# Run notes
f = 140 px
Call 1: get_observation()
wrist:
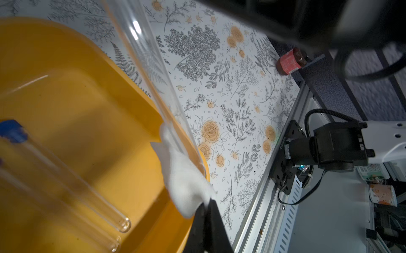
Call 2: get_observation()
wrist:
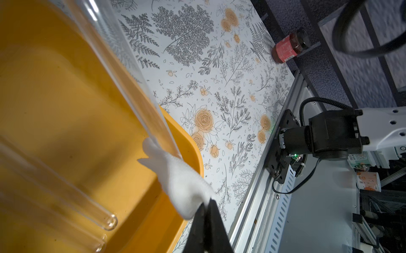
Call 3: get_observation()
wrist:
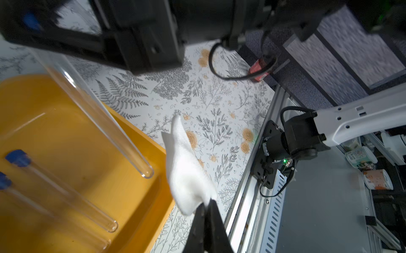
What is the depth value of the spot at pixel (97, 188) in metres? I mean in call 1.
0.169 m.
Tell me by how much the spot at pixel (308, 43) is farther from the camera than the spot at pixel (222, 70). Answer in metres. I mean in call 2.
0.076 m.
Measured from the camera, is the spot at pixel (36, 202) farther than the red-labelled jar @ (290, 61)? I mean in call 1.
No.
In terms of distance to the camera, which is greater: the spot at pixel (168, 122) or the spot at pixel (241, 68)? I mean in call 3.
The spot at pixel (241, 68).
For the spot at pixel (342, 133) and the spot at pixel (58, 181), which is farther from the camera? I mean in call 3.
The spot at pixel (342, 133).
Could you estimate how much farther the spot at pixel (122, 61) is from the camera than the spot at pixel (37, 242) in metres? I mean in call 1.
0.084 m.
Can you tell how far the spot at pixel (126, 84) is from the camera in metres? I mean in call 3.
0.297 m.
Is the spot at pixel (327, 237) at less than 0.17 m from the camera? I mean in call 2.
No.
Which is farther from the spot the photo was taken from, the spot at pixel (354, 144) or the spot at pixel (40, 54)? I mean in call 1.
The spot at pixel (354, 144).
